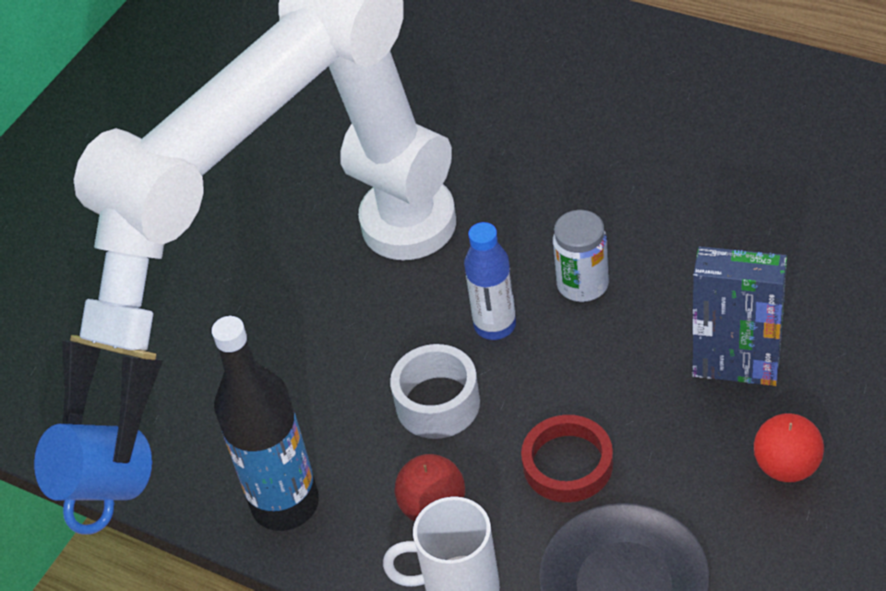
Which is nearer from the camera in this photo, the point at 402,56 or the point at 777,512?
the point at 777,512

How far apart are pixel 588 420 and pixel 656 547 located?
166mm

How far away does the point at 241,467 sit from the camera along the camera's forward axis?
1.727 m

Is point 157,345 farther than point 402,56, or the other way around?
point 402,56

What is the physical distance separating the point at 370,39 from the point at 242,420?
41.9 cm

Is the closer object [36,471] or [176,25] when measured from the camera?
[36,471]

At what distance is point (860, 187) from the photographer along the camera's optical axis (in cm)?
203.2

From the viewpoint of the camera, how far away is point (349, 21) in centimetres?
171.1

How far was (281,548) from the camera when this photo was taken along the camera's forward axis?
1791 millimetres

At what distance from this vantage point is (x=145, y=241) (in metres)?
1.705

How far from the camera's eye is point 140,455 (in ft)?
5.696

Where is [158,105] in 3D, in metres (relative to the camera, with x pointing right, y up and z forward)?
(-0.385, 0.257, 2.266)

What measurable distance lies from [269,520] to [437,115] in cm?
64.8

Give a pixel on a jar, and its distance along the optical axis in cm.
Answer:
(580,256), 189.9 cm

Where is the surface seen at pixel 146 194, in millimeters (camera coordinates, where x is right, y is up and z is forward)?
(-296, 101, 1670)

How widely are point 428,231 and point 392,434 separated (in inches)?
10.88

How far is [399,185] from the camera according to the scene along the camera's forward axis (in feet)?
6.347

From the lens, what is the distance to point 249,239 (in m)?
2.088
